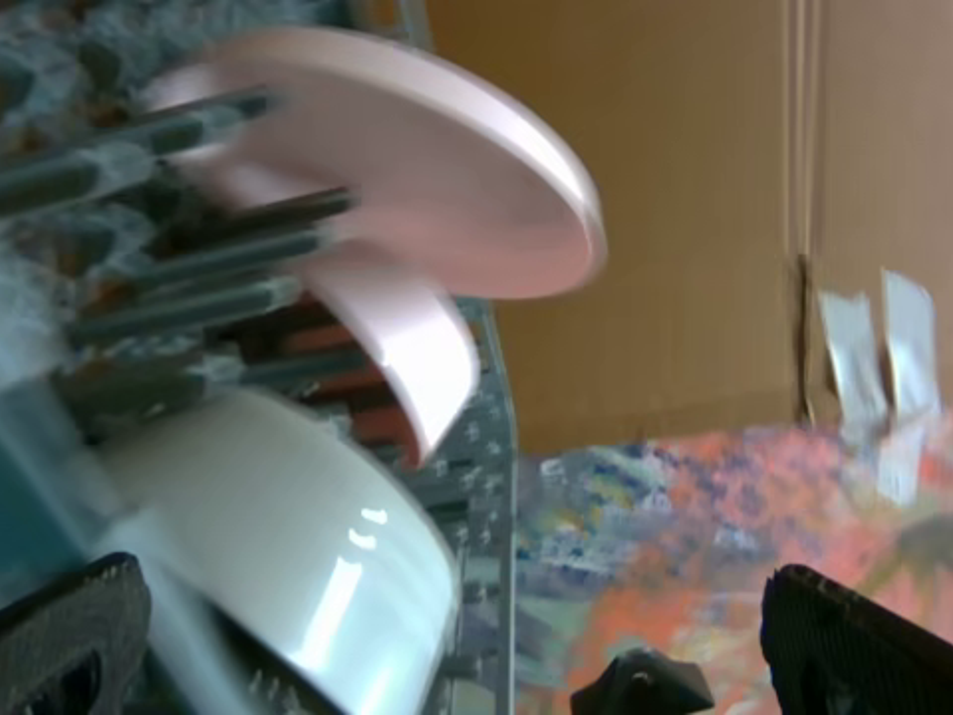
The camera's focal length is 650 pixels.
### From the tips of the fingers, how far is it to the pale pink round bowl at [388, 90]? In centimetres, please. Digits only.
14.6

